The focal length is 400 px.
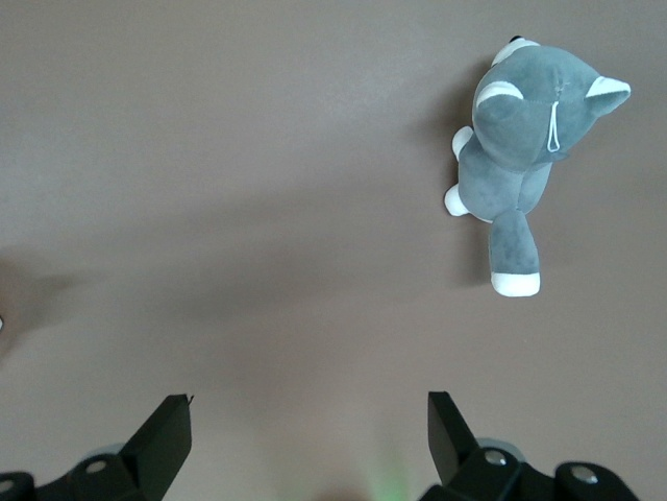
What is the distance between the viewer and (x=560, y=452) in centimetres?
65.6

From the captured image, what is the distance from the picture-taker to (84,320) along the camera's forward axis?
56.8 centimetres

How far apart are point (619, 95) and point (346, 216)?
31.5 centimetres

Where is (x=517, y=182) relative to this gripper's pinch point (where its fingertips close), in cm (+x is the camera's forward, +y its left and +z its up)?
(27.1, -20.7, 13.5)

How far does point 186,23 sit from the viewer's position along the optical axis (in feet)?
1.542

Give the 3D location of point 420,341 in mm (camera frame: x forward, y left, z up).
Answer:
(593, -124, -132)

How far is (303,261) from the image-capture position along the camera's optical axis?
55.4 centimetres

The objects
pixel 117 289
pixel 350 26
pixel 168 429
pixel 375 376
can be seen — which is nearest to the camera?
pixel 168 429

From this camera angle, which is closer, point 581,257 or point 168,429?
point 168,429

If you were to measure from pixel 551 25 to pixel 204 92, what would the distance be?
0.428 meters

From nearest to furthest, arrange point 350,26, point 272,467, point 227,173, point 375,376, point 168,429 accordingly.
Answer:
point 168,429
point 350,26
point 227,173
point 375,376
point 272,467

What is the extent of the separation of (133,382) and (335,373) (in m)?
0.301

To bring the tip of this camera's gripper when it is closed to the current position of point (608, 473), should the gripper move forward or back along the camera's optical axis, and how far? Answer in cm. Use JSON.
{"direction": "back", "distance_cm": 6.9}

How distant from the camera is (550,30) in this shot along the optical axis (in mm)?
483

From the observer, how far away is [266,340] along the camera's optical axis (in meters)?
0.585

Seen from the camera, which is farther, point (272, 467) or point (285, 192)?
point (272, 467)

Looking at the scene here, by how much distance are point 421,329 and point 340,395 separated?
0.526 ft

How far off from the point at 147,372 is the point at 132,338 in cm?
5.7

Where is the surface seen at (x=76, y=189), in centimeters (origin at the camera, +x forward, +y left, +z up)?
(51.8, 33.6, 8.1)

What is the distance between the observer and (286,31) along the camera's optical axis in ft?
1.560

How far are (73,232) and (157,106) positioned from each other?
20.4cm

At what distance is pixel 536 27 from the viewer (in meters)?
0.481

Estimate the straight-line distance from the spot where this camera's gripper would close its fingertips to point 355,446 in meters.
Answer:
0.539

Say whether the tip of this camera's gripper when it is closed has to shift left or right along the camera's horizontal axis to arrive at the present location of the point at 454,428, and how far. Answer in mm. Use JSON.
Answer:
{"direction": "right", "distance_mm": 47}

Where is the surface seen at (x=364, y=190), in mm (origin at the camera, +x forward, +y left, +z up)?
(530, -37, 81)

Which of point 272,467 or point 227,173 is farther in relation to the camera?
point 272,467

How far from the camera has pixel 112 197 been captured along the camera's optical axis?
1.714 feet
